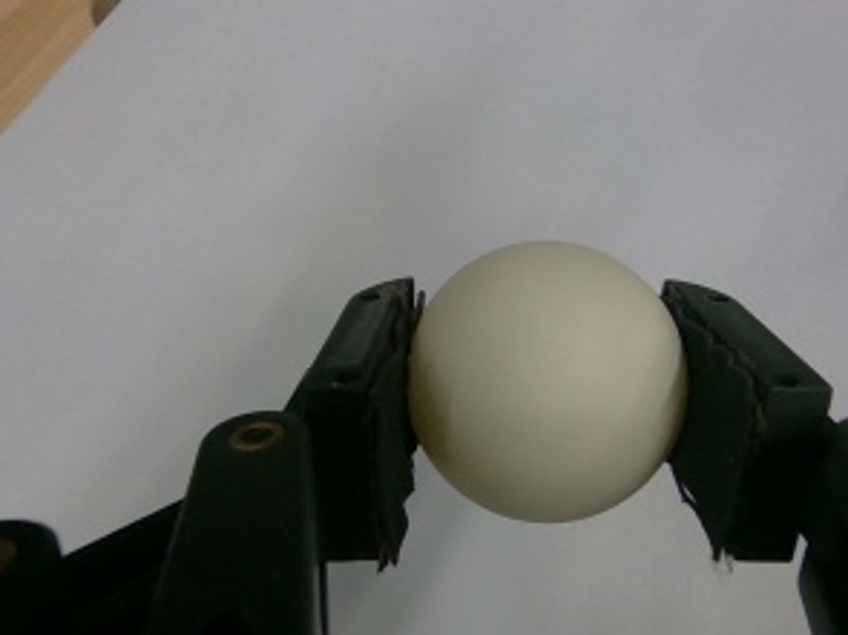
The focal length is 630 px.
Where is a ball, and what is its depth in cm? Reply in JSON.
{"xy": [544, 360], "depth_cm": 8.1}
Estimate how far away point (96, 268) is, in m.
0.238
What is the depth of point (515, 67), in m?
0.258
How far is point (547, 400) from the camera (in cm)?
8.0
